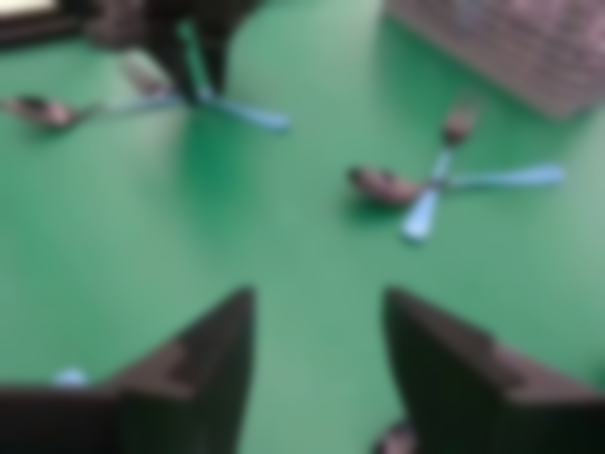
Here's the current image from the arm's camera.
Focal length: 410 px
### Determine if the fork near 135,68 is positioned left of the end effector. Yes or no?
Yes.

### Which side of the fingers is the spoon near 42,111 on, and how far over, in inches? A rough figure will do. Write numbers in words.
Nine inches left.

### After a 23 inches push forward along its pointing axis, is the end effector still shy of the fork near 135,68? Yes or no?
No.

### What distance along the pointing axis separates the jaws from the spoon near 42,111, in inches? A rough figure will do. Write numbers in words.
Twelve inches.

